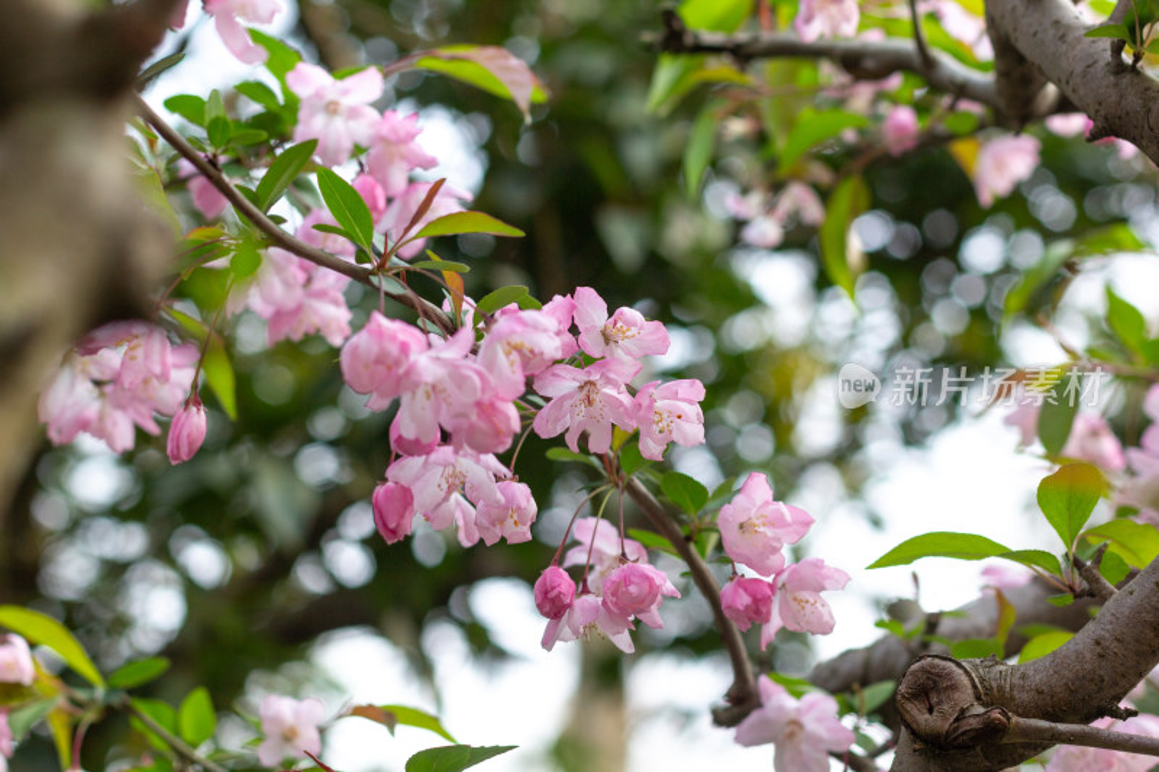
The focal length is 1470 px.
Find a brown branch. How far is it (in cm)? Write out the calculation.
Pixel: (838, 52)
Edges: (667, 32), (991, 81)
Apparent size = √((991 − 667)² + (81 − 32)²) = 328 px
True size ≈ 17.9 cm
Distance from the camera = focal length × true size / apparent size = 1470 × 17.9 / 328 = 80.2 cm
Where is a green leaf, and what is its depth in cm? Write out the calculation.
Pixel: (940, 549)
Edges: (867, 567), (1009, 548)
Apparent size = √((1009 − 867)² + (567 − 548)²) = 143 px
True size ≈ 5.2 cm
Distance from the camera = focal length × true size / apparent size = 1470 × 5.2 / 143 = 53.5 cm
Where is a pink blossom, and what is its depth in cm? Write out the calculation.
Pixel: (451, 487)
Edges: (387, 468), (503, 503)
Apparent size = √((503 − 387)² + (503 − 468)²) = 121 px
True size ≈ 4.3 cm
Distance from the camera = focal length × true size / apparent size = 1470 × 4.3 / 121 = 52.2 cm
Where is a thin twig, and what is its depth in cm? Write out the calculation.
Pixel: (274, 228)
Edges: (135, 97), (451, 332)
Apparent size = √((451 − 135)² + (332 − 97)²) = 394 px
True size ≈ 13.6 cm
Distance from the camera = focal length × true size / apparent size = 1470 × 13.6 / 394 = 50.7 cm
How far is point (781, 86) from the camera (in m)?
0.98
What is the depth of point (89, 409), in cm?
66.2
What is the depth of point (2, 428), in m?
0.33
